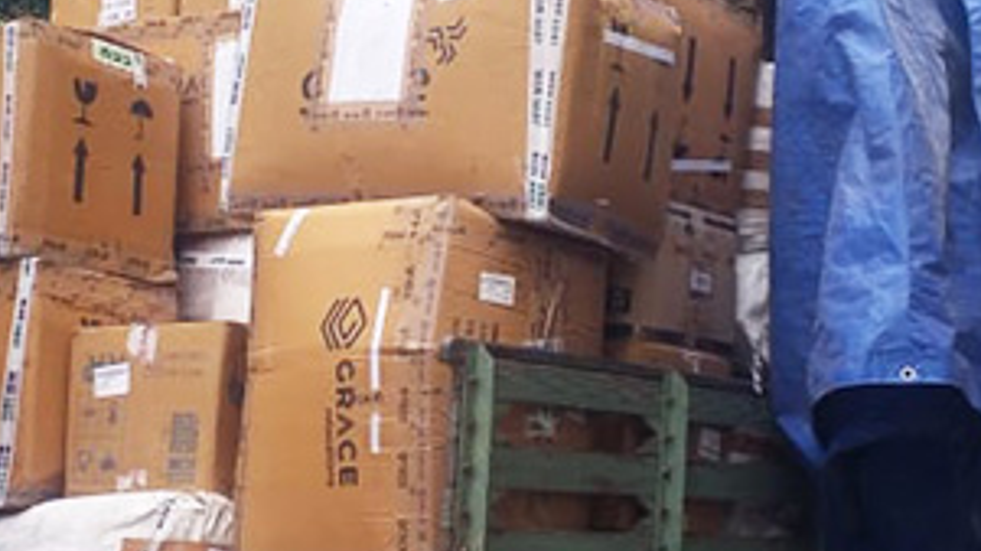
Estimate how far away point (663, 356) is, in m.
4.164
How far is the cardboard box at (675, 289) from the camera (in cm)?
425.4
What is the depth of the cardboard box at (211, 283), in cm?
423.8
